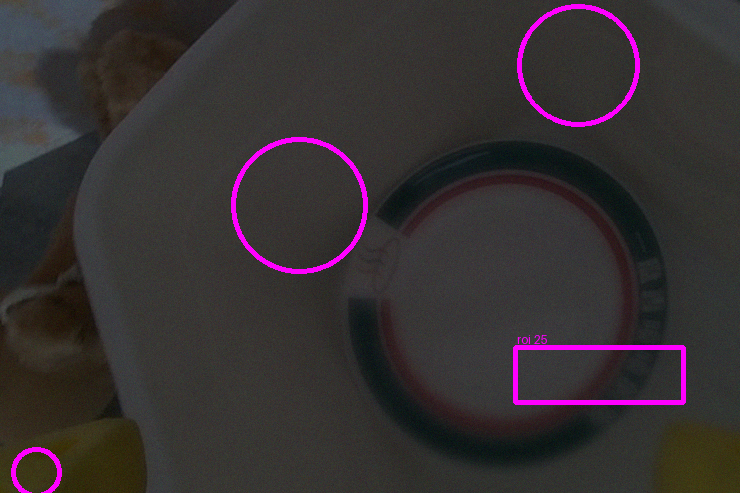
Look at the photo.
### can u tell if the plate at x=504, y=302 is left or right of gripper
right

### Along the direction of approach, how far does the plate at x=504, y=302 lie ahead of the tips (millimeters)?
213 millimeters

